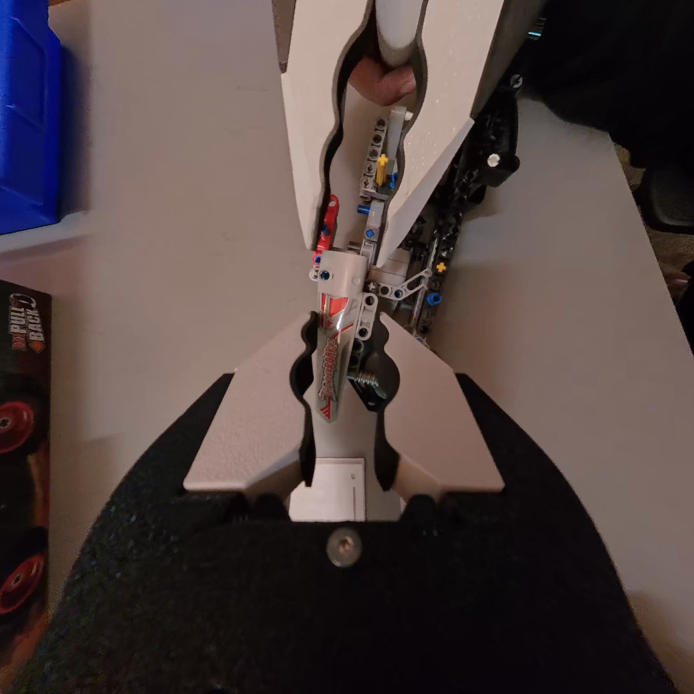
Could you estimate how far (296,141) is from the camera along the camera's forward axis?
0.386 feet

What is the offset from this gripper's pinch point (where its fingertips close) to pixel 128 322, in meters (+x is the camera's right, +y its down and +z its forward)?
(-0.165, -0.004, 0.068)

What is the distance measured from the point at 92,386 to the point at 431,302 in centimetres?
24.7

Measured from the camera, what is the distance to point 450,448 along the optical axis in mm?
71

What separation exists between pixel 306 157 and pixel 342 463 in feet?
0.553

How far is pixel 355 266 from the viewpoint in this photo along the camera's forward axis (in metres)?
0.140

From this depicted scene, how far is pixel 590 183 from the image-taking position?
0.662ft

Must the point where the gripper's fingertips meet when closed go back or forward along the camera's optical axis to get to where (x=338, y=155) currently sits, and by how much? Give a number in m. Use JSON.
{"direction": "forward", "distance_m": 0.073}

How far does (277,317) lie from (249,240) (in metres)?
0.065

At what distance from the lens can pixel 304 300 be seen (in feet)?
0.689

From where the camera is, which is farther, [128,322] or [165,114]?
[165,114]

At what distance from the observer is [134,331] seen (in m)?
0.219

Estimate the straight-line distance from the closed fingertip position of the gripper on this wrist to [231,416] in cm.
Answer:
8.6

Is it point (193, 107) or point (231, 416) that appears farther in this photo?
point (193, 107)

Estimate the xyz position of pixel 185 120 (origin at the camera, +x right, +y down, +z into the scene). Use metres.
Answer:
(-0.136, -0.190, 0.245)

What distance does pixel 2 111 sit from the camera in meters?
0.198

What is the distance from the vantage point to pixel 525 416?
18.3cm

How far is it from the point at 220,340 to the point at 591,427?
250mm

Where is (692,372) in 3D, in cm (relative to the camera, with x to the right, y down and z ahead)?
(21.0, 1.6, 17.7)

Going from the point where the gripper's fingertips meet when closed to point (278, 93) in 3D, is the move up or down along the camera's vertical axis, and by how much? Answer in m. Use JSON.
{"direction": "up", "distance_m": 0.195}

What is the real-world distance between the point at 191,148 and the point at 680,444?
39.9cm

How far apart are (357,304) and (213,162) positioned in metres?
0.195

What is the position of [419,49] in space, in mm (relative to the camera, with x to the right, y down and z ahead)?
(26, -105, 103)

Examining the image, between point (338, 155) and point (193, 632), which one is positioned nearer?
point (193, 632)

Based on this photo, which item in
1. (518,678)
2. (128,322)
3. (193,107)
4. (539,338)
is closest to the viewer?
(518,678)

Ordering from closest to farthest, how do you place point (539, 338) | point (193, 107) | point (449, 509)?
1. point (449, 509)
2. point (539, 338)
3. point (193, 107)

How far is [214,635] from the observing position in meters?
0.041
